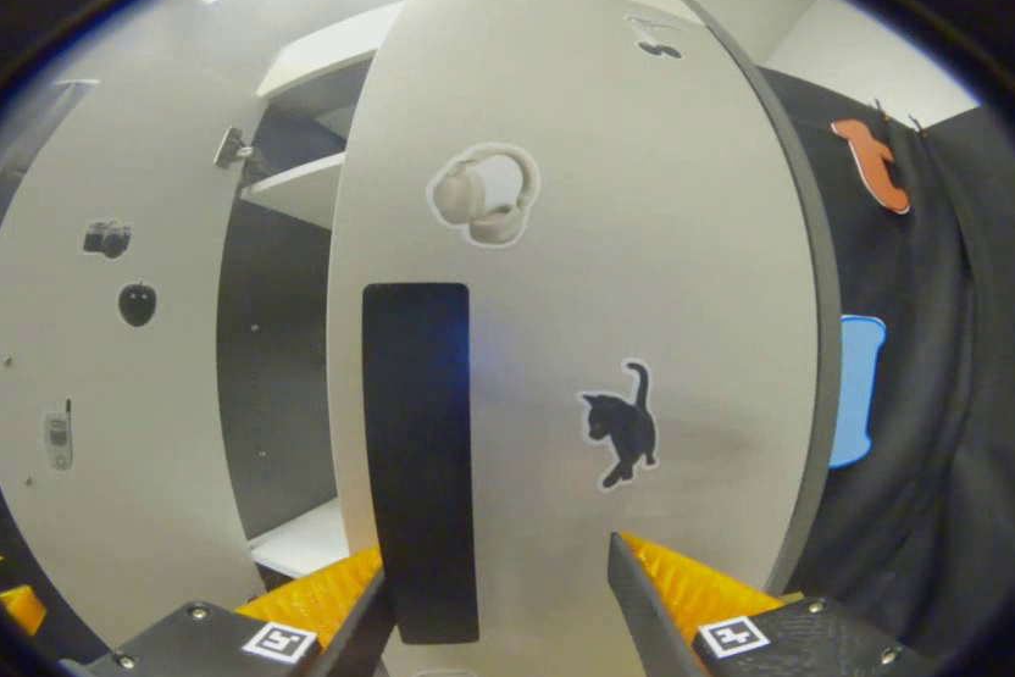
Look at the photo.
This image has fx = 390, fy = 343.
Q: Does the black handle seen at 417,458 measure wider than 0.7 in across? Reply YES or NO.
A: YES
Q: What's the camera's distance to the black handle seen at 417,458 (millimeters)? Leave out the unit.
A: 111
